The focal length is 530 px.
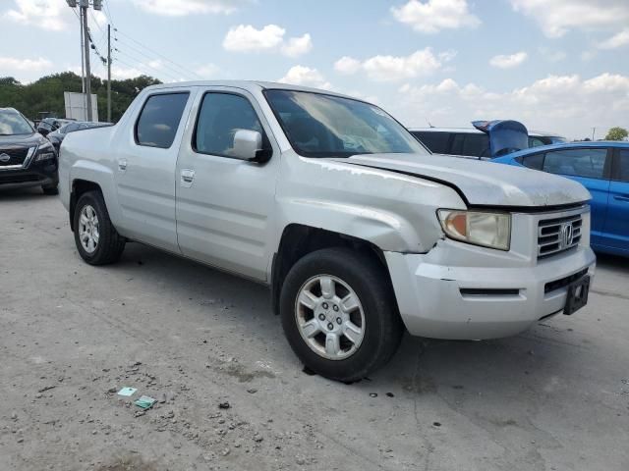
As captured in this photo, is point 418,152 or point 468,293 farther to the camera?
point 418,152

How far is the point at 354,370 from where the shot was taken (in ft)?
9.82

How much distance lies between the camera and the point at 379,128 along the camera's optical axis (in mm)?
4160

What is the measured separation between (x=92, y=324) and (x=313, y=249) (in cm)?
175

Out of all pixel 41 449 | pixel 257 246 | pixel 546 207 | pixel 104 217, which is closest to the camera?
pixel 41 449

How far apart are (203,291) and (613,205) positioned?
4592mm

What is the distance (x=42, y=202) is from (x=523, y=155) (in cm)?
812

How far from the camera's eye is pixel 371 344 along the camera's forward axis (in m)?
2.87

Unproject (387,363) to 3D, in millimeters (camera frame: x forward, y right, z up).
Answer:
(3178, 437, -765)

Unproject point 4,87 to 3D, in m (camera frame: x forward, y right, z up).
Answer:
(77.50, -45.09, 21.51)

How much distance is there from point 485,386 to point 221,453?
5.41 ft

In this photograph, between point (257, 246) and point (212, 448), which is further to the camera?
point (257, 246)

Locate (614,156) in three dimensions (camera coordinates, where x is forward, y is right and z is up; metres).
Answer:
(6.19, 3.49, 0.92)

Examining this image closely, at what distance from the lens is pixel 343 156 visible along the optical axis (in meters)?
3.44

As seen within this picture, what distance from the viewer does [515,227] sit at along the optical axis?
2.67m

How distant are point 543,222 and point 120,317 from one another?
9.90 ft

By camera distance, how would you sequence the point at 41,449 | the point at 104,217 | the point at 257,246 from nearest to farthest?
the point at 41,449 < the point at 257,246 < the point at 104,217

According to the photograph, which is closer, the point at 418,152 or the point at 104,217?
the point at 418,152

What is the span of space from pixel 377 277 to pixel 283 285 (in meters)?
0.66

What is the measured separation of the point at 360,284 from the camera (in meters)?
2.86

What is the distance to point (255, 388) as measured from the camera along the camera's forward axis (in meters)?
3.03

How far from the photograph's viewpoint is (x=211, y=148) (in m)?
3.89

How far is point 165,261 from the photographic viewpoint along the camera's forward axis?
18.7ft
